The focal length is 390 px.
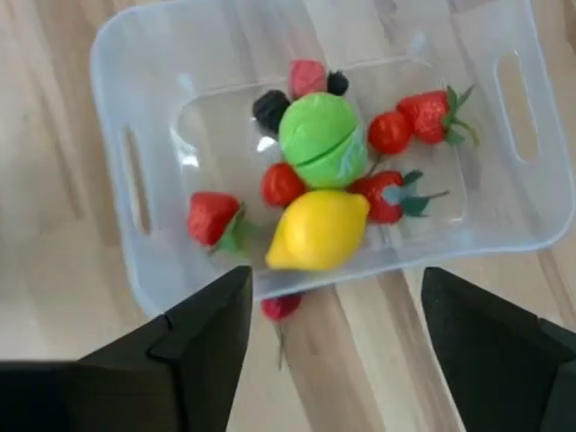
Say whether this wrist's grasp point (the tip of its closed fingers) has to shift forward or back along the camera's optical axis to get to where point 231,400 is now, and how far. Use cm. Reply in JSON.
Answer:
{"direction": "back", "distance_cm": 2.1}

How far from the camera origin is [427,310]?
100 millimetres

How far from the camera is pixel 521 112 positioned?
0.245m

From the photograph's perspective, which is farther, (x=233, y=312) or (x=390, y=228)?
(x=390, y=228)

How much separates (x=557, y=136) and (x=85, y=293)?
12.34 inches

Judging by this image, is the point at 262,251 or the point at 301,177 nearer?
the point at 301,177

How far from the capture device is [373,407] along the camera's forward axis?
23.4 cm

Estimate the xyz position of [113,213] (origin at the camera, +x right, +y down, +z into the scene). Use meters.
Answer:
(-0.105, -0.002, 0.242)

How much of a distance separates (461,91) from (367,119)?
65mm

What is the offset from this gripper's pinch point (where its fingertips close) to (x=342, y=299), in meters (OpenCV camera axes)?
(0.017, 0.031, 0.129)

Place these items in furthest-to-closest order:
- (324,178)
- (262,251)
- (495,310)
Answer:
1. (262,251)
2. (324,178)
3. (495,310)

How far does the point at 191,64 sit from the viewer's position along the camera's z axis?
0.247 meters

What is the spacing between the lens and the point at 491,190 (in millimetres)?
241

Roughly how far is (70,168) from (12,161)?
1.36 inches

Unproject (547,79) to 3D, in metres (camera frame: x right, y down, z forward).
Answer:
(0.172, -0.090, 0.246)

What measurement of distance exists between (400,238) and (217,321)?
0.185 m

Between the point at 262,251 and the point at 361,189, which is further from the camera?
the point at 262,251

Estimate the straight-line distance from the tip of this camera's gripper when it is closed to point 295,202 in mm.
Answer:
106

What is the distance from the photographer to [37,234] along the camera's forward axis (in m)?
0.240

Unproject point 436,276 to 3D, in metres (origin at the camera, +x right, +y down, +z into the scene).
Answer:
(0.038, 0.016, 0.097)

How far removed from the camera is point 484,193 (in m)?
0.241

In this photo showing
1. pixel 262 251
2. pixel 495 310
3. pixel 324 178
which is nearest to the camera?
pixel 495 310

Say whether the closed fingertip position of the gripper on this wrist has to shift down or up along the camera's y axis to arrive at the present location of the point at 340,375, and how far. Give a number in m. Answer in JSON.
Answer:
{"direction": "down", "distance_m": 0.077}

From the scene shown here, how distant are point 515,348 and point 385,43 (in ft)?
0.749

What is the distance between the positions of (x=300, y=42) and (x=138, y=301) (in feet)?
0.620

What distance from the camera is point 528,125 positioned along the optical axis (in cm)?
24.4

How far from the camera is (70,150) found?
243mm
